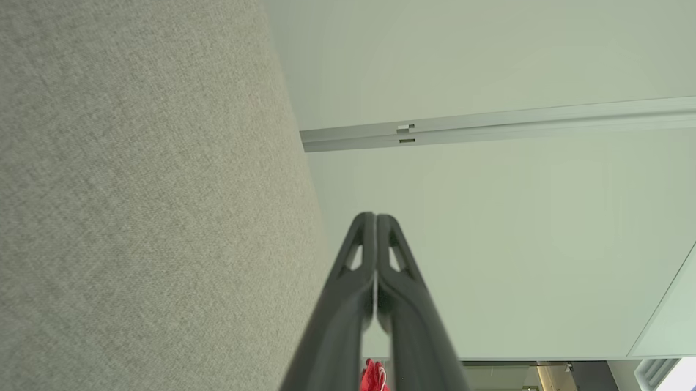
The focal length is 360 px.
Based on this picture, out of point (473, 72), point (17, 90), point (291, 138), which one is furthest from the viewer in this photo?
point (473, 72)

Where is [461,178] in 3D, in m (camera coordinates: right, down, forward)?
(0.262, -0.041, 0.811)

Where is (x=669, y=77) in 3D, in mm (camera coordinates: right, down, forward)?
(579, -213, 606)

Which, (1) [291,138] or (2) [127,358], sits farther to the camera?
(1) [291,138]

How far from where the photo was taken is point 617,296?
0.947m

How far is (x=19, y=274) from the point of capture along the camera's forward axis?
0.122m

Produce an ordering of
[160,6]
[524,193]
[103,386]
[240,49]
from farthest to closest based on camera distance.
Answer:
[524,193]
[240,49]
[160,6]
[103,386]

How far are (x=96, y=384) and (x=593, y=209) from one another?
95.2 cm

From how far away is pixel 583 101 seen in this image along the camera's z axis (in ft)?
2.165

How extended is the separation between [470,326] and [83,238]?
1226 mm

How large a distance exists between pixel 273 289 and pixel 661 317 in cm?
123.5

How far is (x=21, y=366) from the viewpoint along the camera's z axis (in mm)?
121

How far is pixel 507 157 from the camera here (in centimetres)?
76.1

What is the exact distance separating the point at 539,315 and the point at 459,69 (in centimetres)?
83.3

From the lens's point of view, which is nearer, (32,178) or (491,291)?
(32,178)

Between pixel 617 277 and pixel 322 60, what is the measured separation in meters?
0.927

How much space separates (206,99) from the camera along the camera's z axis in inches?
8.97

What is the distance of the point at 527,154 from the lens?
752 mm

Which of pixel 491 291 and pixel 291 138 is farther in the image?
pixel 491 291

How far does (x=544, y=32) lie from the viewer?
59.7 centimetres

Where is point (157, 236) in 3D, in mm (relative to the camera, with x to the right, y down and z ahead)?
(-95, 21, 181)

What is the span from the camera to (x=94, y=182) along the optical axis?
15.0 cm

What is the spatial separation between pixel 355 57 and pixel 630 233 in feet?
2.528
